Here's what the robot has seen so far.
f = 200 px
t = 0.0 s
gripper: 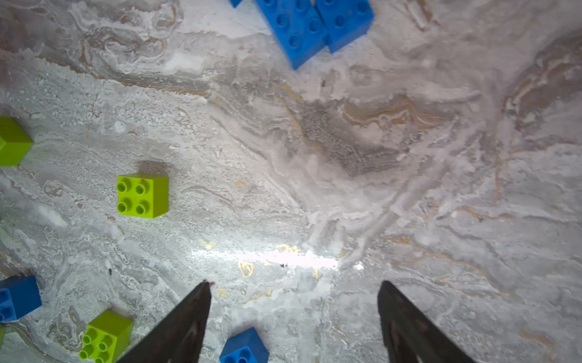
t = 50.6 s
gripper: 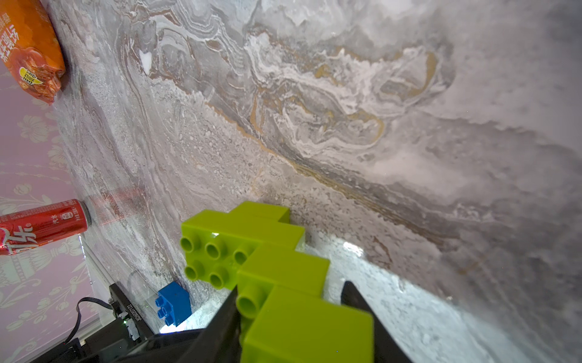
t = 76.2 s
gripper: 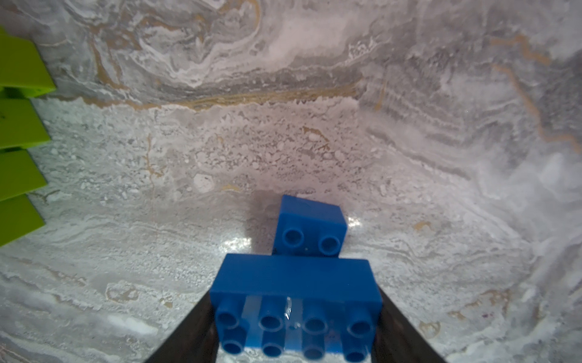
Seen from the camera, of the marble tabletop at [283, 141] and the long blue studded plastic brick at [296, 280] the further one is the marble tabletop.
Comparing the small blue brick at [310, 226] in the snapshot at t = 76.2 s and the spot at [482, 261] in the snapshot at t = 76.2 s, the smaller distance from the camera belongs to the small blue brick at [310, 226] in the snapshot at t = 76.2 s.
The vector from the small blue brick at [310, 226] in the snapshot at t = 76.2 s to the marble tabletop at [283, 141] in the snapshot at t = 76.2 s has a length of 4.0 cm.
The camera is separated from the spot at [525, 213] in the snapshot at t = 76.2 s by 10.9 cm.
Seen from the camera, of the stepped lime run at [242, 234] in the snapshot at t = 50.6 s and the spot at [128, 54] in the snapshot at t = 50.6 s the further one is the spot at [128, 54] in the snapshot at t = 50.6 s.
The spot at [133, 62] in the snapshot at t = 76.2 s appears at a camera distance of 9.2 cm.
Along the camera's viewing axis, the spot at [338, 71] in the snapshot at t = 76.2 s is 9.1 cm out.
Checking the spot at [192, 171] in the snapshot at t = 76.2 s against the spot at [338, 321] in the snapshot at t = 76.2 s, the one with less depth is the spot at [338, 321] in the snapshot at t = 76.2 s.
